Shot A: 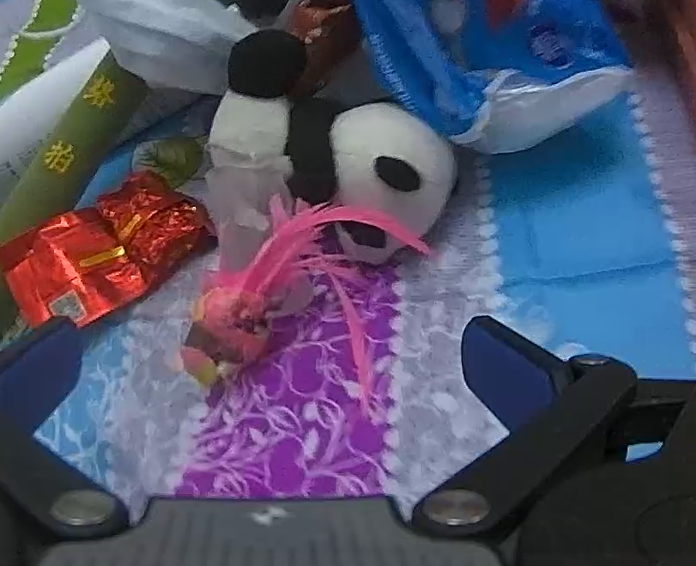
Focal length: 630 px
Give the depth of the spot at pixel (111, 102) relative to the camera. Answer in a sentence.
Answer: Measured from the camera, the spot at pixel (111, 102) is 0.275 m away.
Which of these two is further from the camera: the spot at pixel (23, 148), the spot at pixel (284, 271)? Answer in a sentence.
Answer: Of the spot at pixel (23, 148) and the spot at pixel (284, 271), the camera is farther from the spot at pixel (23, 148).
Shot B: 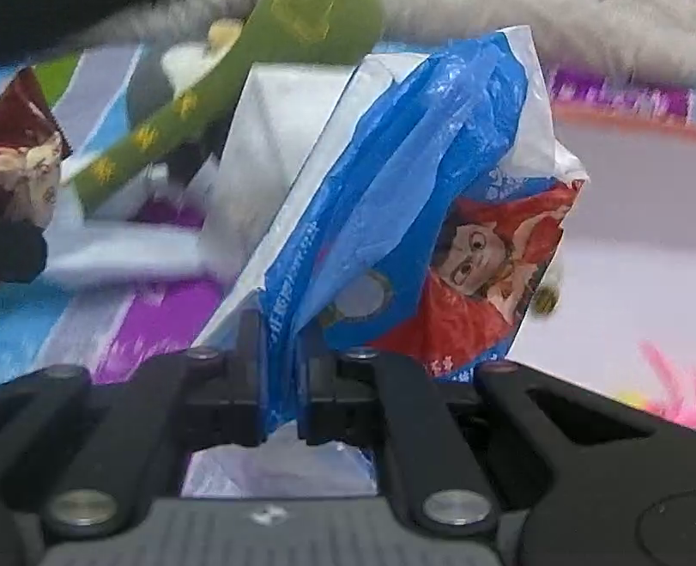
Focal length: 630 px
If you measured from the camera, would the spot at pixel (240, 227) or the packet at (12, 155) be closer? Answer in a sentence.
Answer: Weighing the spot at pixel (240, 227) against the packet at (12, 155) for camera distance, the nearer is the packet at (12, 155).
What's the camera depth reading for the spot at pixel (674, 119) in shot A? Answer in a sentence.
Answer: The spot at pixel (674, 119) in shot A lies at roughly 0.263 m from the camera.
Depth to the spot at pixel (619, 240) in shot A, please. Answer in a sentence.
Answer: From where the picture was taken, the spot at pixel (619, 240) in shot A is about 0.243 m away.
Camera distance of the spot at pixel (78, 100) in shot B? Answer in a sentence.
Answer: The estimated depth of the spot at pixel (78, 100) in shot B from the camera is 0.586 m.
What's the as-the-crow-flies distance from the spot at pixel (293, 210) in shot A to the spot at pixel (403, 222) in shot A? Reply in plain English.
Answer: Straight-line distance, the spot at pixel (293, 210) in shot A to the spot at pixel (403, 222) in shot A: 0.042 m.
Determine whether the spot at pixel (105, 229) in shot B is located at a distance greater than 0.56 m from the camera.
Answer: no
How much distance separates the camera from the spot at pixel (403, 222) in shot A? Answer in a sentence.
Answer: The spot at pixel (403, 222) in shot A appears at a camera distance of 0.241 m.
